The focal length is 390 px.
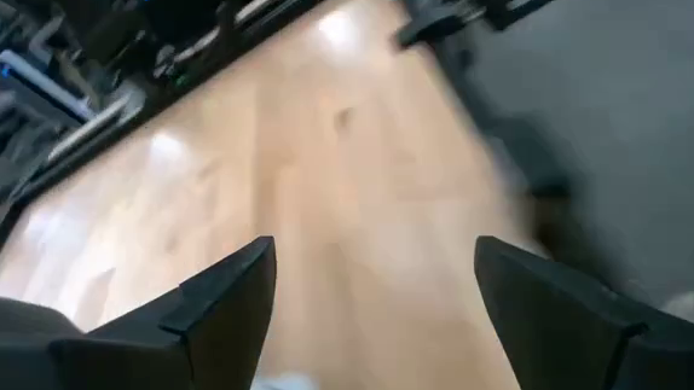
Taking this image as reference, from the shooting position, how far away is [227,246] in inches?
13.02

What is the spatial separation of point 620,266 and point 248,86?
440mm

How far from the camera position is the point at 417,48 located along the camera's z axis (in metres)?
0.352

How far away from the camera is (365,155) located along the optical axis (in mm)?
307

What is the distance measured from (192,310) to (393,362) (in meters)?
0.163

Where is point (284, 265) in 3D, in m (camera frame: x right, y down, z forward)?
(-0.045, 0.051, 0.285)

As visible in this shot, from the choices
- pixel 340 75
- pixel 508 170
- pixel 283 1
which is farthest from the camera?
pixel 283 1

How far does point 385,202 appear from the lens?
27.0 cm

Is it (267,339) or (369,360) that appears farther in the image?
(267,339)

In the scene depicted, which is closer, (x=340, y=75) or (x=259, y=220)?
(x=259, y=220)

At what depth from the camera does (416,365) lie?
19.8 cm

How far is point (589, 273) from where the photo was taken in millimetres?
173

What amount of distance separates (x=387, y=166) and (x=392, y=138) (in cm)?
2.7

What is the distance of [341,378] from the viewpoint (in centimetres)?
21.4

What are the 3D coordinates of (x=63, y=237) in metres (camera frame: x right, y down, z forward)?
(-0.393, 0.059, 0.532)

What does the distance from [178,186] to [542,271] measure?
42.6 centimetres

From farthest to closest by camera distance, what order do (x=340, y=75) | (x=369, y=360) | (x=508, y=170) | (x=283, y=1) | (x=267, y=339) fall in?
(x=283, y=1)
(x=340, y=75)
(x=267, y=339)
(x=369, y=360)
(x=508, y=170)

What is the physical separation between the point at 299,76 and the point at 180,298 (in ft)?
1.310

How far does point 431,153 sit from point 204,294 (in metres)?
0.223

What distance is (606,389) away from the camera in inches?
2.48

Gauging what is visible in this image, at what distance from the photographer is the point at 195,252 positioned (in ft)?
1.153

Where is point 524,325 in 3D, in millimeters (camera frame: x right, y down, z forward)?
(38, 28, 85)

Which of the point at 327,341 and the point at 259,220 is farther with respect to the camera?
the point at 259,220
